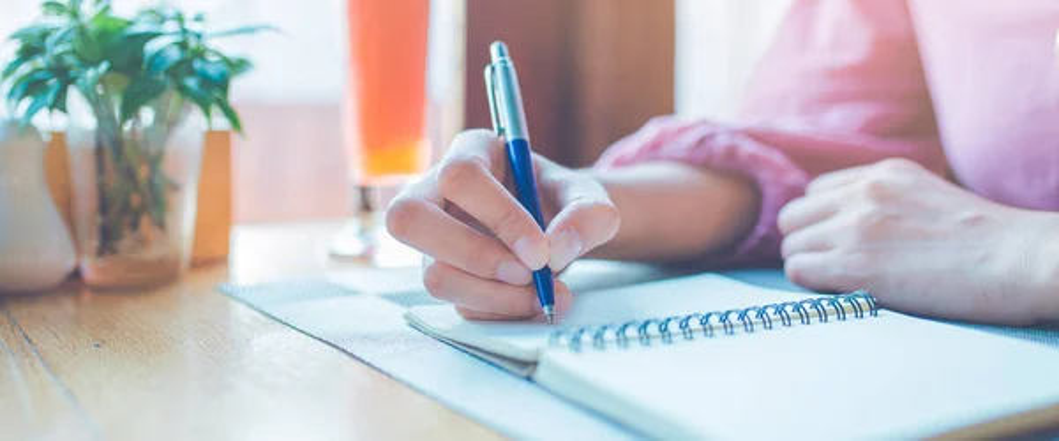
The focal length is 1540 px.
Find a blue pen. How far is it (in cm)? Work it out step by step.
Pixel: (518, 150)
Endpoints: (493, 44), (553, 320)
Apparent size = sqrt((553 - 493)^2 + (320 - 44)^2) = 282 px
True size: about 13.5 cm
Distance = focal length * true size / apparent size = 1540 * 13.5 / 282 = 73.7 cm
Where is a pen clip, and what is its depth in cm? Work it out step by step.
Pixel: (493, 99)
Endpoints: (489, 64), (500, 136)
Apparent size = sqrt((500 - 489)^2 + (136 - 64)^2) = 73 px
True size: about 3.6 cm
Distance = focal length * true size / apparent size = 1540 * 3.6 / 73 = 75.9 cm
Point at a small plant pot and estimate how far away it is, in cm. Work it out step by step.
Pixel: (135, 191)
Endpoints: (129, 288), (140, 110)
Apparent size = sqrt((140 - 129)^2 + (288 - 110)^2) = 178 px
True size: about 10.0 cm
Distance = focal length * true size / apparent size = 1540 * 10.0 / 178 = 86.5 cm
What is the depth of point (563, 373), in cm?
59.0
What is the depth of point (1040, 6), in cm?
80.9
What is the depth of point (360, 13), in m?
0.976
